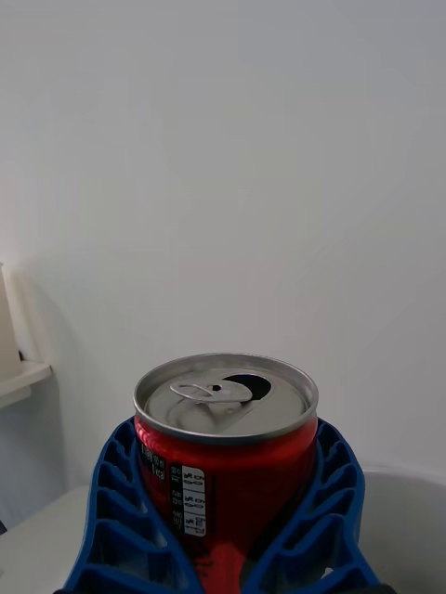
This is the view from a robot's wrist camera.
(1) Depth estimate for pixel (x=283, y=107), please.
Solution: 0.258 m
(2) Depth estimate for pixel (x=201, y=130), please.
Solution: 0.317 m
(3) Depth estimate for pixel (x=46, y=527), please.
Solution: 0.665 m
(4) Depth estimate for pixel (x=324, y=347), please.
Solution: 0.281 m
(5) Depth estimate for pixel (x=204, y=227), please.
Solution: 0.342 m
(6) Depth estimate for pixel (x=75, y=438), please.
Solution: 0.757 m
